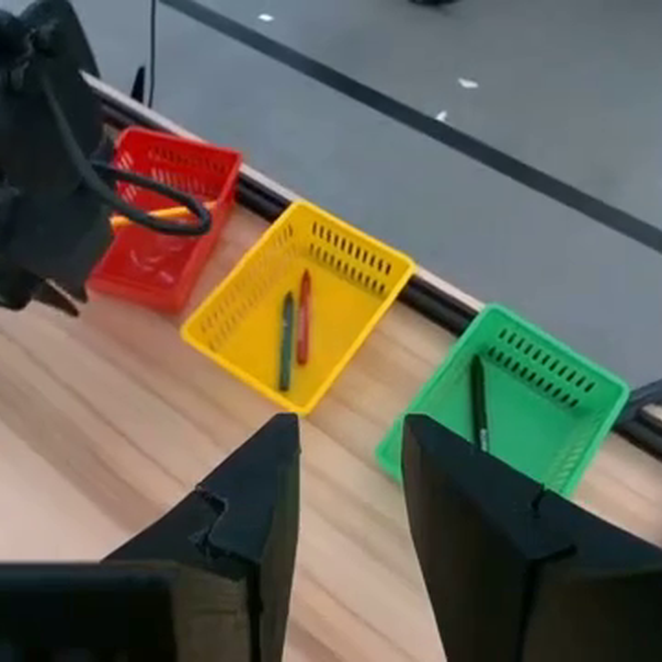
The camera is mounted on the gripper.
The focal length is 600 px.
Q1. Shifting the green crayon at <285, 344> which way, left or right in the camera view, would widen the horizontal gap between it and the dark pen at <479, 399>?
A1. Left.

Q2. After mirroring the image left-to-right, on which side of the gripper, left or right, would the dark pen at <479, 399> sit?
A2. Left.

